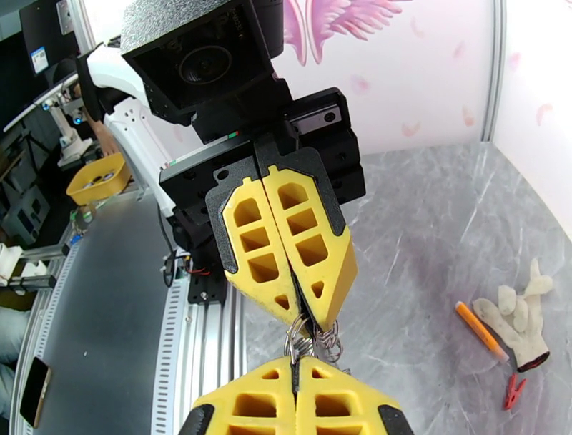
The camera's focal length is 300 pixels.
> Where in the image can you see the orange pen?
(x=478, y=328)
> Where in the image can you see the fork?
I can't answer that: there isn't a fork in the photo.
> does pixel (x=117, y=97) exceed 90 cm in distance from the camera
no
